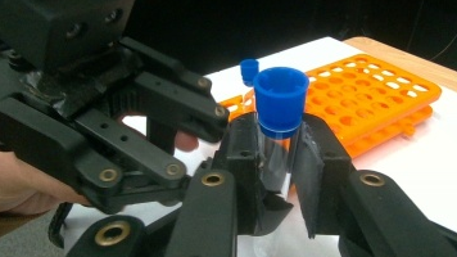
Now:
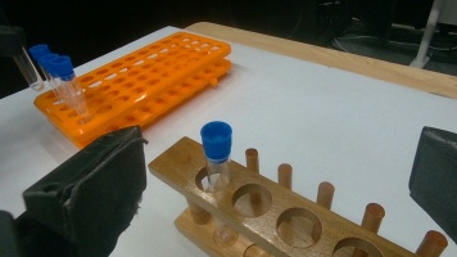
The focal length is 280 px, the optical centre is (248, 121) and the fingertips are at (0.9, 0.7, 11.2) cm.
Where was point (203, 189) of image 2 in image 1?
out of view
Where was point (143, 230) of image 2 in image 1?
out of view
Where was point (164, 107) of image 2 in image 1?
[352, 153]
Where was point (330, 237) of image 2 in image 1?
out of view
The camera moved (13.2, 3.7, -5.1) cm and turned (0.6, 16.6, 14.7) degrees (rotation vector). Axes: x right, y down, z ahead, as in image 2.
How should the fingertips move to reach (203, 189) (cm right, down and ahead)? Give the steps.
Match in image 1: out of view, so can't triangulate
Estimated depth ≈ 16.9 cm
Right of the camera = (x - centre x) · depth / focal length = (203 - 248) · 16.9 / 280 = -2.7 cm
Down from the camera = (y - centre y) · depth / focal length = (189 - 121) · 16.9 / 280 = 4.1 cm
From the fingertips = (right, down, depth) - fingertips = (-2.7, 4.1, 16.9) - (0.9, 0.7, 11.2) = (-3.6, 3.4, 5.7) cm
Is that point where the fingertips would close? no
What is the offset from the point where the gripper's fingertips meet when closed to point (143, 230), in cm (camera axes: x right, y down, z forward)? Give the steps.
Match in image 1: out of view, so can't triangulate
Estimated depth ≈ 24.3 cm
Right of the camera = (x - centre x) · depth / focal length = (143 - 248) · 24.3 / 280 = -9.1 cm
Down from the camera = (y - centre y) · depth / focal length = (230 - 121) · 24.3 / 280 = 9.5 cm
From the fingertips = (right, down, depth) - fingertips = (-9.1, 9.5, 24.3) - (0.9, 0.7, 11.2) = (-10.0, 8.8, 13.1) cm
Is that point where the fingertips would close? no
